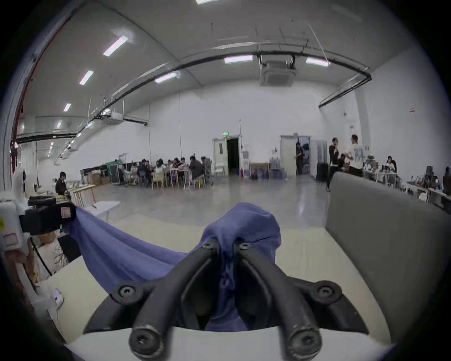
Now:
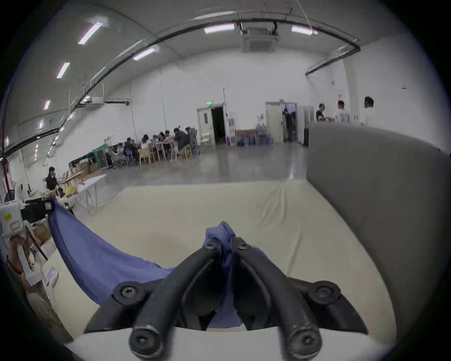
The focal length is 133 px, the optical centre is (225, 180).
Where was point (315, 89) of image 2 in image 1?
[328, 122]
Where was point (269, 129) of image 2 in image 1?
[283, 163]
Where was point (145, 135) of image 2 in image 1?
[160, 160]
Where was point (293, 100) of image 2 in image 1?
[306, 134]
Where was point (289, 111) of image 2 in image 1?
[301, 144]
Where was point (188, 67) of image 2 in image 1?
[207, 95]
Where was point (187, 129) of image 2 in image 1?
[203, 159]
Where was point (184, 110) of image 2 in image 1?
[200, 138]
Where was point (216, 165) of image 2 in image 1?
[228, 197]
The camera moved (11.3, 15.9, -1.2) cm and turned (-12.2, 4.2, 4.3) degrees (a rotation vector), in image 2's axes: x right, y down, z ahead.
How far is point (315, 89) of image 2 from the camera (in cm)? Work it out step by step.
Match in image 1: (328, 122)
Lens distortion: too large to triangulate
Depth by eye ~ 497.3 cm
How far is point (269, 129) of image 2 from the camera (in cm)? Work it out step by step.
Match in image 1: (283, 163)
Lens distortion: too large to triangulate
Depth by eye ~ 630.6 cm
